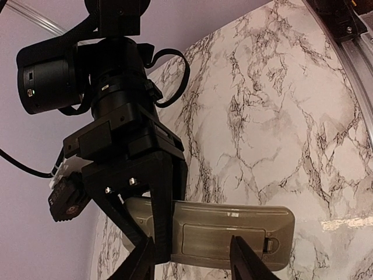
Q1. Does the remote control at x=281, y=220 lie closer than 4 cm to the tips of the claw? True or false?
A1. false

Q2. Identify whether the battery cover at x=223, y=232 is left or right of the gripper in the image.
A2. right

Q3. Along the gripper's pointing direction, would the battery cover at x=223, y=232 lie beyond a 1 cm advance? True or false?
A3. true

